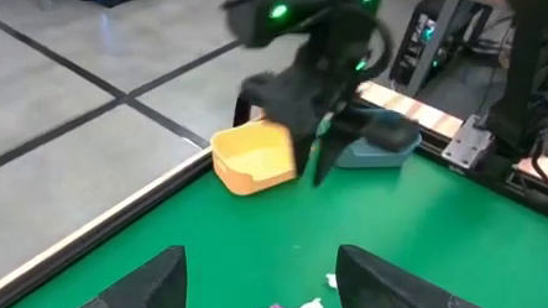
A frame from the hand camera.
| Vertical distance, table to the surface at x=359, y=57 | 30 cm. |
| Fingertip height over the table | 37 cm. |
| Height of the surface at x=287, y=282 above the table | 0 cm. |
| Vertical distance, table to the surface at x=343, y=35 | 31 cm. |
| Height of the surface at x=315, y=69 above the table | 28 cm. |
